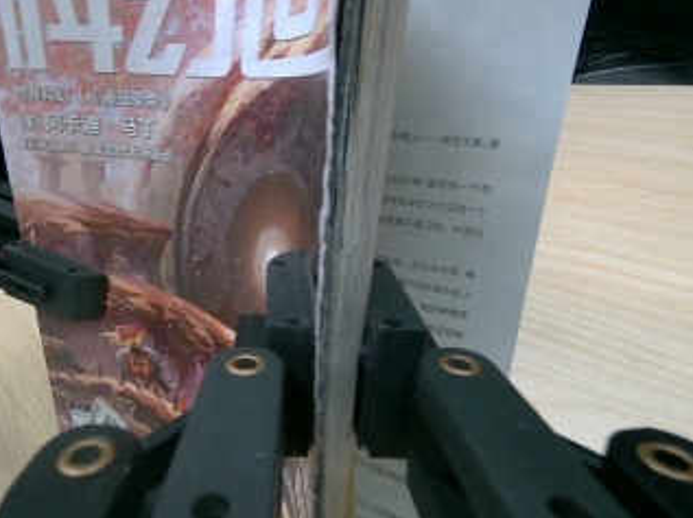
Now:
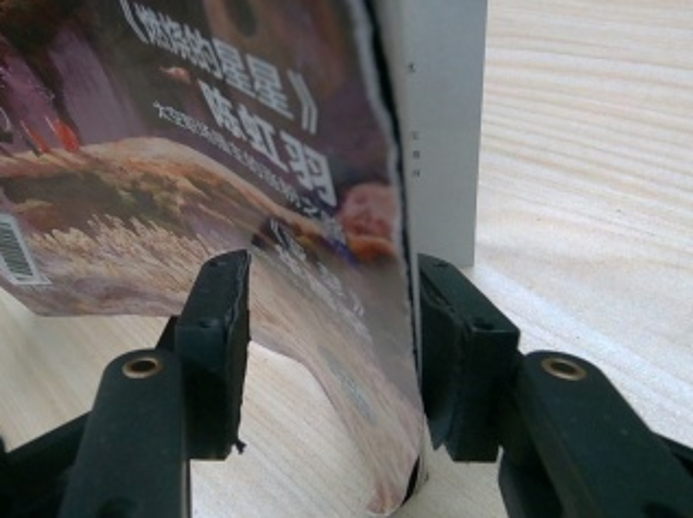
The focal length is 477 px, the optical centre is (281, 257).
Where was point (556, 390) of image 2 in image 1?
on the gripper
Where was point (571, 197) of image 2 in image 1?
[531, 352]
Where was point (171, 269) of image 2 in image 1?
hidden
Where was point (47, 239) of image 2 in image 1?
hidden
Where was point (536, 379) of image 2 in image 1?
on the gripper
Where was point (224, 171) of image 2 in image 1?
hidden
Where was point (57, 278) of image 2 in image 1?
hidden
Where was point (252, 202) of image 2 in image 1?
hidden
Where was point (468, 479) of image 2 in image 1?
out of view
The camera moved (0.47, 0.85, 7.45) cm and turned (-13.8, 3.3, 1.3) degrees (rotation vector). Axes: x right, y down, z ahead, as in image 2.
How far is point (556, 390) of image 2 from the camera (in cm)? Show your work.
In image 1: it moves with the camera, so can't triangulate
Estimated depth: about 6.3 cm
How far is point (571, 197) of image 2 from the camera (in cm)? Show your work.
In image 1: (531, 352)
Lens distortion: small
Without the rotation = (531, 352) rotated by (13.8, -3.3, -1.3) degrees = (494, 230)
Shift in x = 494 - 571 = -77 px
Pixels from centre = 494 - 281 = 213 px
Depth = (focal length * move right - pixels from centre * move ahead) / shift = (477 * 0.47 - 213 * 7.45) / (-77) = (224.19 - 1586.85) / (-77) = -1362.66 / (-77) = 17.7 cm
